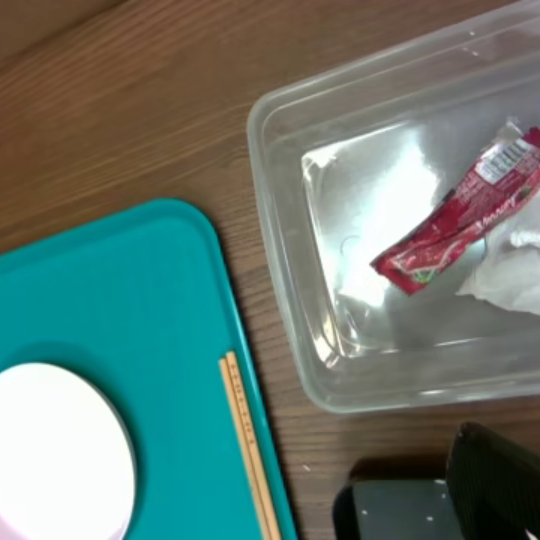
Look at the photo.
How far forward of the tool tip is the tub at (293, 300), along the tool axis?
174 mm

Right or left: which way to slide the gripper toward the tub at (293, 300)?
right

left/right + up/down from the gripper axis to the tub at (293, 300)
right by 45 mm, then down by 61 mm

